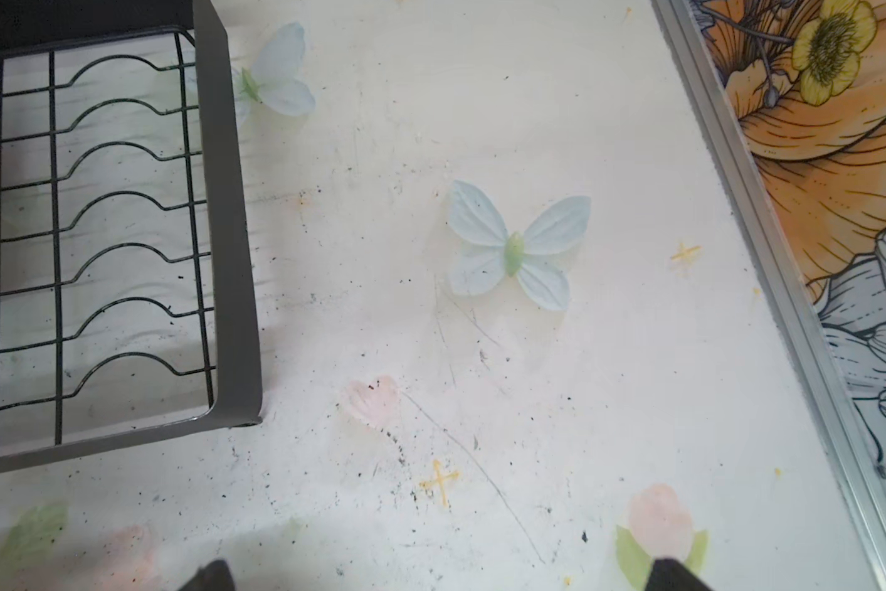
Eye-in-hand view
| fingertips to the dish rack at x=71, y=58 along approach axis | 30.0 centimetres |
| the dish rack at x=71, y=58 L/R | Left |
